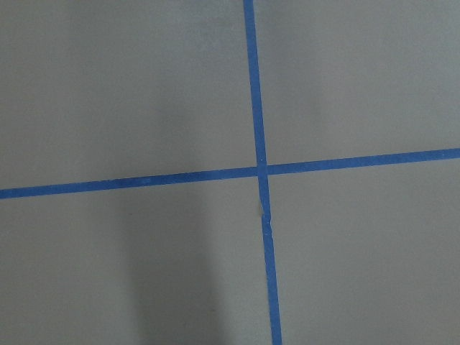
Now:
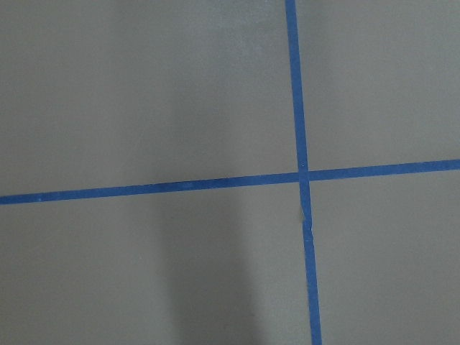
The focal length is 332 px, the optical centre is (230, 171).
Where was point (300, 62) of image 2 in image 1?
[257, 58]
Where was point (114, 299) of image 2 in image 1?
[71, 298]
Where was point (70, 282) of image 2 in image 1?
[25, 283]
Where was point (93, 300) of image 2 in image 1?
[49, 300]
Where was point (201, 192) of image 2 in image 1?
[160, 187]
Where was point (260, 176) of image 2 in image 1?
[219, 171]
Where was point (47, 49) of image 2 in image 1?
out of view
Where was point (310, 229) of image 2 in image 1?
[269, 223]
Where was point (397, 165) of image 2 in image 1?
[352, 159]
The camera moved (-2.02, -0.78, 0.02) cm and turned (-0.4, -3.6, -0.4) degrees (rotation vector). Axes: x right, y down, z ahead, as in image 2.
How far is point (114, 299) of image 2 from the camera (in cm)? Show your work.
In image 1: (71, 298)
Lens distortion: small
With the camera's turn undone = (71, 298) rotated by (0.4, 3.6, 0.4) degrees = (95, 291)
Parallax in x = 95 - 114 = -19 px
Pixels from centre = 95 - 230 = -135 px
Depth = (focal length · move right - pixels from centre · move ahead) / parallax = (332 · (-2.02) - (-135) · 0.02) / (-19) = (-670.64 - (-2.7)) / (-19) = -667.94 / (-19) = 35.2 cm
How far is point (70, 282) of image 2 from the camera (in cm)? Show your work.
In image 1: (25, 283)
Lens distortion: small
With the camera's turn undone = (25, 283) rotated by (0.4, 3.6, 0.4) degrees = (52, 275)
Parallax in x = 52 - 70 = -18 px
Pixels from centre = 52 - 230 = -178 px
Depth = (focal length · move right - pixels from centre · move ahead) / parallax = (332 · (-2.02) - (-178) · 0.02) / (-18) = (-670.64 - (-3.56)) / (-18) = -667.08 / (-18) = 37.1 cm
